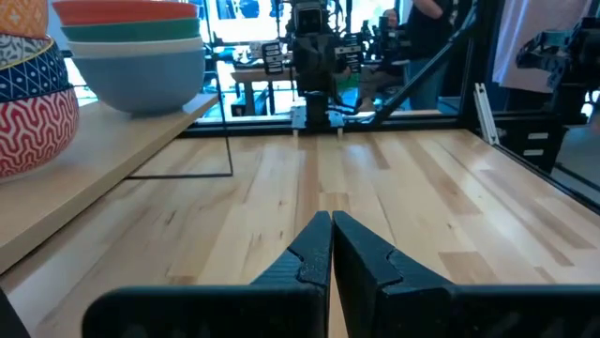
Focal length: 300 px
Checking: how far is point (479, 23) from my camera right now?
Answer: 643 millimetres
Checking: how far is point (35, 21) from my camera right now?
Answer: 196 millimetres
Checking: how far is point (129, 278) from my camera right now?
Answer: 329 millimetres
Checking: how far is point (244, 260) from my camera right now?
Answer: 351 millimetres
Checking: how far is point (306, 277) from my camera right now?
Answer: 61 millimetres
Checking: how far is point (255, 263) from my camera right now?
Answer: 347 millimetres
